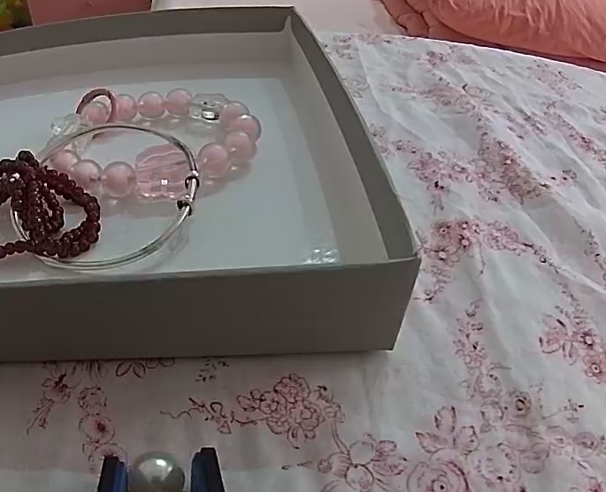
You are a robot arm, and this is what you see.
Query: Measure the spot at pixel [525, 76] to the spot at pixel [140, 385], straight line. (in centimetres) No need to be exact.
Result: 32
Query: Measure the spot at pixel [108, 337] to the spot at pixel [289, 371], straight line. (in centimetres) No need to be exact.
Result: 5
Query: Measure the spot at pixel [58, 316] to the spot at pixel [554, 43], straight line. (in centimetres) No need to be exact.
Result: 117
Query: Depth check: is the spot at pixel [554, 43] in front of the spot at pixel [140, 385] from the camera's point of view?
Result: No
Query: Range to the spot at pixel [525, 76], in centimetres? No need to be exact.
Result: 34
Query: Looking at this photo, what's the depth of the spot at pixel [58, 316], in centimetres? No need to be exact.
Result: 12
